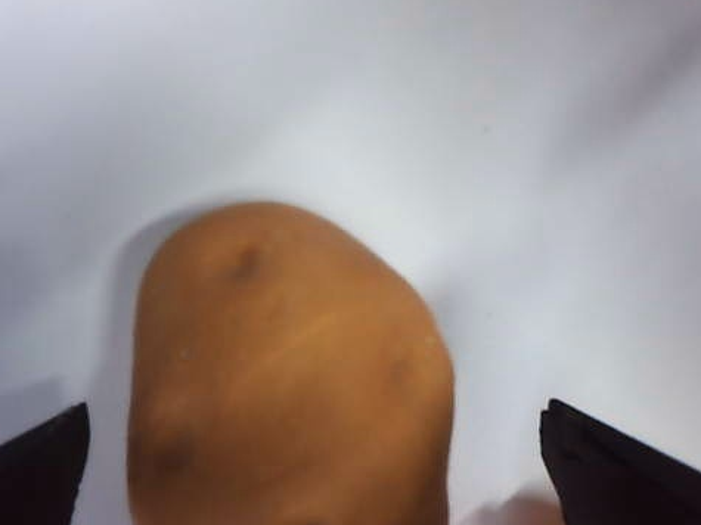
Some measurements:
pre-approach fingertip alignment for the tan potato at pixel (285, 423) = 1 cm to the left, 1 cm up.
